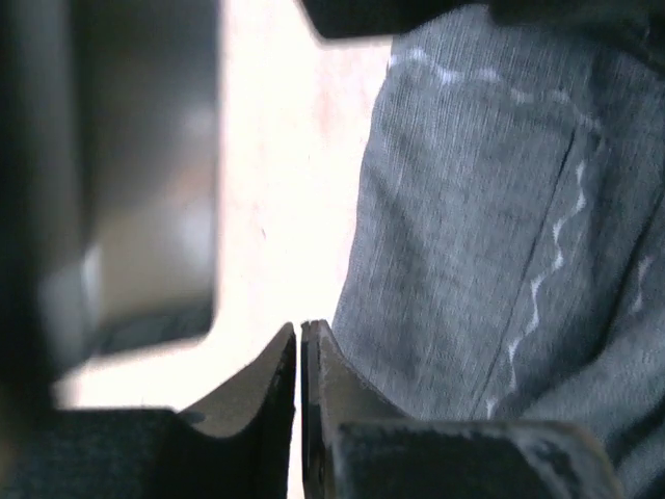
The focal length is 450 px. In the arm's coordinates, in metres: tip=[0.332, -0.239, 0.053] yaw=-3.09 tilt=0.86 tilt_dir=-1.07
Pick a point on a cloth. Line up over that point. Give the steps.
Cloth: at (550, 298)
Going straight down, the gripper lands at: (349, 309)
Gap right in the image ≈ 0.073 m
Gap up in the image ≈ 0.011 m
Image right, in the arm's axes = (cos(yaw), sin(yaw)) = (cos(-3.09), sin(-3.09)) = (-0.999, -0.052)
Image up, in the arm's axes = (-sin(yaw), cos(yaw)) = (0.052, -0.999)
Move = gap right × image right + gap up × image up = 0.073 × (-0.999, -0.052) + 0.011 × (0.052, -0.999) = (-0.072, -0.015) m
New position = tip + move = (0.332, -0.239) + (-0.072, -0.015) = (0.260, -0.254) m
Length of the move = √((-0.072)² + (-0.015)²) = 0.074 m
Lined up before moving (within 0.02 m)? 0.074 ≥ 0.02, so no
